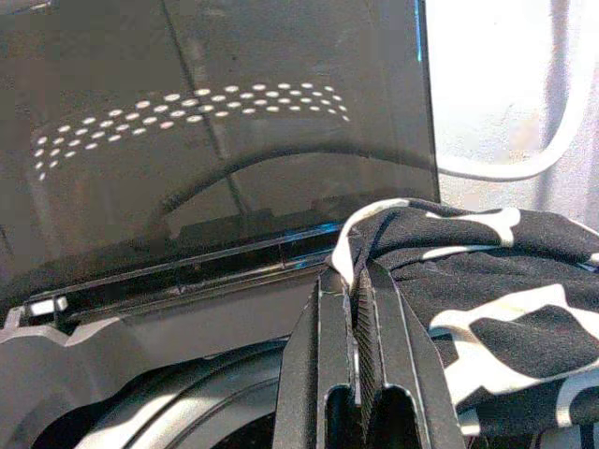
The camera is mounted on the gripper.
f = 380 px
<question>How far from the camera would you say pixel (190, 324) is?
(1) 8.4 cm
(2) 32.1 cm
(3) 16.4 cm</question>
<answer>(2)</answer>
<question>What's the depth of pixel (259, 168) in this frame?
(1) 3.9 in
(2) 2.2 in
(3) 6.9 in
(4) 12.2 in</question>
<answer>(4)</answer>
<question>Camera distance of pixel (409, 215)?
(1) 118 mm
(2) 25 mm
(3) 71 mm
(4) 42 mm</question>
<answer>(1)</answer>
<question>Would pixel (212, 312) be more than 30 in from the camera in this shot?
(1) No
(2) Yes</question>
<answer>(1)</answer>
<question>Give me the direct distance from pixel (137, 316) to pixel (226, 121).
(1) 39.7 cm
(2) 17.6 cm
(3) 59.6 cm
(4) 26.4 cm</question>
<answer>(2)</answer>
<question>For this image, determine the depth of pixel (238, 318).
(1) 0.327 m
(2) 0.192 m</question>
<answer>(1)</answer>
